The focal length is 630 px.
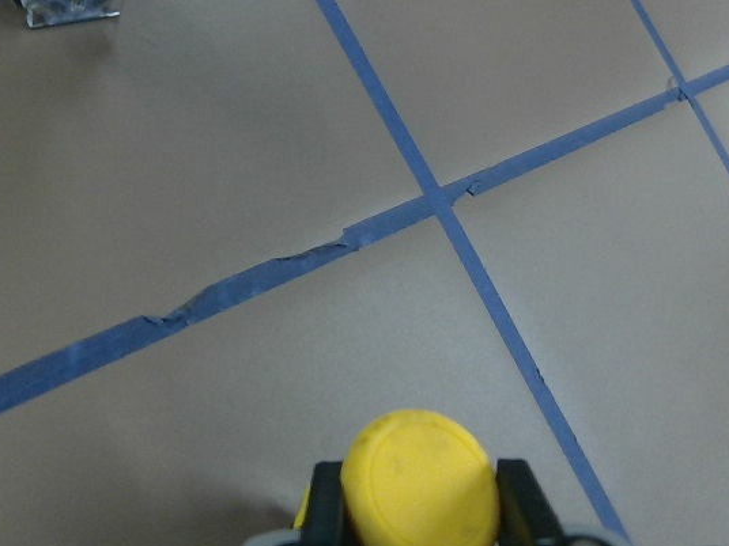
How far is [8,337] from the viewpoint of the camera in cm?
18.4

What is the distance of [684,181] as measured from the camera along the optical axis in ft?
1.217

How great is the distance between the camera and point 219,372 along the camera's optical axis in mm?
210

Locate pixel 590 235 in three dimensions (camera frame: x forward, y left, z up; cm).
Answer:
(31.7, -11.4, 1.9)

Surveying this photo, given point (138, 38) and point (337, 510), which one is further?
point (138, 38)

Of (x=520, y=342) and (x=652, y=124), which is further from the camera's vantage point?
(x=652, y=124)

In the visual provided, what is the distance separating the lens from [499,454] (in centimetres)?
25.2

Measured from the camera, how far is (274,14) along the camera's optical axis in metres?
0.264

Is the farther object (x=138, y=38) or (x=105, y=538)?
(x=138, y=38)

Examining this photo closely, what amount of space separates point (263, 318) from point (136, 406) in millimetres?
51

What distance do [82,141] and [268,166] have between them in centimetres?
6.5

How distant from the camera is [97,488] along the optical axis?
0.184m

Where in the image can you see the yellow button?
(420, 496)

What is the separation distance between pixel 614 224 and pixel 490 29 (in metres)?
0.121

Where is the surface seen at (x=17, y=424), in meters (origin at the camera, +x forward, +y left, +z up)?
(0.179, 0.098, -0.043)

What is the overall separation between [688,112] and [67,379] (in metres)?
0.384

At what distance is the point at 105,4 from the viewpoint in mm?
220

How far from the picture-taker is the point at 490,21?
0.329 metres
